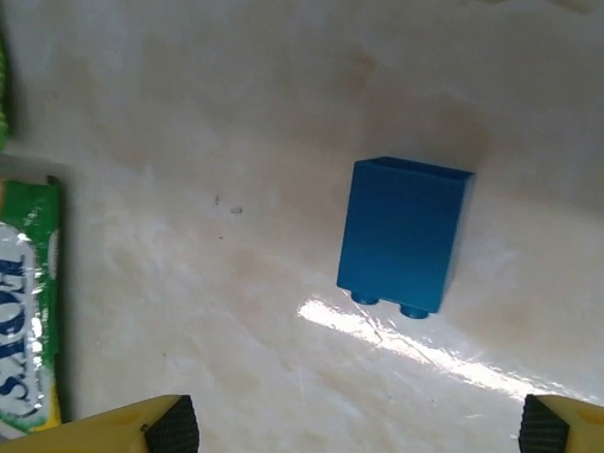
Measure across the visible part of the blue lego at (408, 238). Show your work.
Physical span: about 3.2 cm
Endpoints: (346, 226), (455, 248)
Span in the image = sqrt((455 - 346)^2 + (248 - 226)^2) = 111 px
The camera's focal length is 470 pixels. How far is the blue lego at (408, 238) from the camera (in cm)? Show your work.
Depth = focal length * physical span / span in the image = 470 * 3.2 / 111 = 13.5 cm
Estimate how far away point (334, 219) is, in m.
0.17
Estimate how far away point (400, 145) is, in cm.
15.7
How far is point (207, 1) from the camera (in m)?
0.17
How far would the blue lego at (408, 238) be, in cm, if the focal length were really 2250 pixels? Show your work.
Depth = focal length * physical span / span in the image = 2250 * 3.2 / 111 = 64.9 cm
